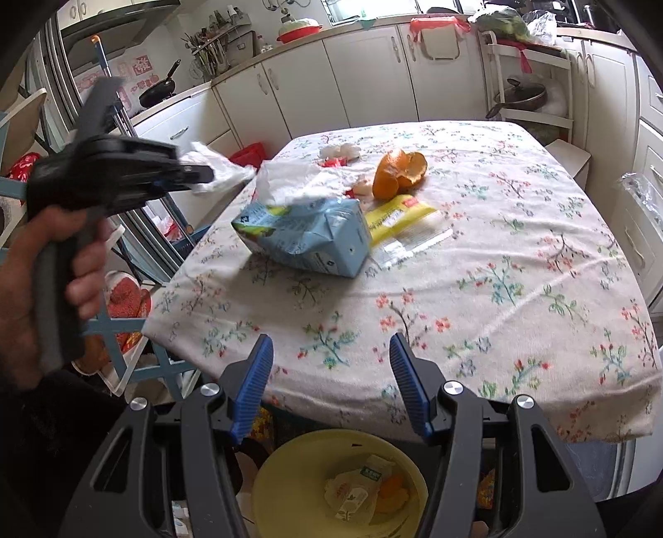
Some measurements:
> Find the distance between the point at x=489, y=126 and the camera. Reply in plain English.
Around 33.8 cm.
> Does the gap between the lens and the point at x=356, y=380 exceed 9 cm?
yes
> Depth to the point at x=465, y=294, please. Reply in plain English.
Estimated at 15.6 cm.
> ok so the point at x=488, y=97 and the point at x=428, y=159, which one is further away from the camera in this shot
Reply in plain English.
The point at x=488, y=97 is more distant.
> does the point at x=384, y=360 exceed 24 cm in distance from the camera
no
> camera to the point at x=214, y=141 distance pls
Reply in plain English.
Around 124.6 cm.
